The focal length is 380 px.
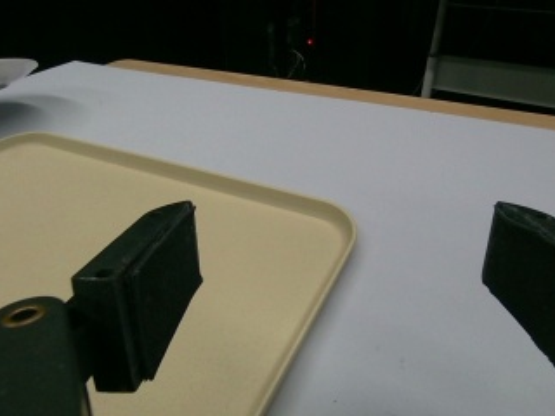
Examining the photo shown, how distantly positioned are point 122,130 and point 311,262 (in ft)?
0.997

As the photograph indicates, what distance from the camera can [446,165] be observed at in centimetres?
35.8

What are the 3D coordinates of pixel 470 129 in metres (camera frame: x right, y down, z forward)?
(0.223, -0.091, 0.414)

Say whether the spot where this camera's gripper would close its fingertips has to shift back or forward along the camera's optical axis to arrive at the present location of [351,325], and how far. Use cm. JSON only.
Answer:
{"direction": "forward", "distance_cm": 11.4}

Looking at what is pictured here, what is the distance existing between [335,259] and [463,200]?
13.8cm

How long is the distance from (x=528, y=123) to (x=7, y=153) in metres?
0.594

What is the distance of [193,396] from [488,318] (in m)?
0.176

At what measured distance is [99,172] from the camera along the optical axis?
0.374 meters

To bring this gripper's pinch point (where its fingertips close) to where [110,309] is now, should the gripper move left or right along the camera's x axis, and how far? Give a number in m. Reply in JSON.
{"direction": "left", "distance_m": 0.045}

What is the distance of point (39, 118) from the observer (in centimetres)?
48.6

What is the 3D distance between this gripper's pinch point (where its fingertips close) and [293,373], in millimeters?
126

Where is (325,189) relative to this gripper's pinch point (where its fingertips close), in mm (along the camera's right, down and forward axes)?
(26, -20, 224)

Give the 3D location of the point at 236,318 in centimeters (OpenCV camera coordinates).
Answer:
(-2.4, 6.7, 23.0)

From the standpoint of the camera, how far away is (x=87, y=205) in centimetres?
33.1

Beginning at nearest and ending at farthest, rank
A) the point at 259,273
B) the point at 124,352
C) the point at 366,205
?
the point at 124,352
the point at 259,273
the point at 366,205

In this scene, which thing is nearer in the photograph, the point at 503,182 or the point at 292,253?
the point at 292,253

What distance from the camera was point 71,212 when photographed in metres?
0.323

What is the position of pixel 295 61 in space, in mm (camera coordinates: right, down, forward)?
(81, -628, 1596)

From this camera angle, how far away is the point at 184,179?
350 mm

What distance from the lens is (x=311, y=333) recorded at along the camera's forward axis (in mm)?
220

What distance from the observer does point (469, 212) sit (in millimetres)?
299

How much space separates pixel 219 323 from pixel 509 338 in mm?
171

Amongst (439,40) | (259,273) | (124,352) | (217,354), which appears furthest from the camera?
(439,40)

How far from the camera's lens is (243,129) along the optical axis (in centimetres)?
43.8

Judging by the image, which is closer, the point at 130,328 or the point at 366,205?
the point at 130,328

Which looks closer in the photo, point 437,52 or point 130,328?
point 130,328

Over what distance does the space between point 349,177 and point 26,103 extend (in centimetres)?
46.1
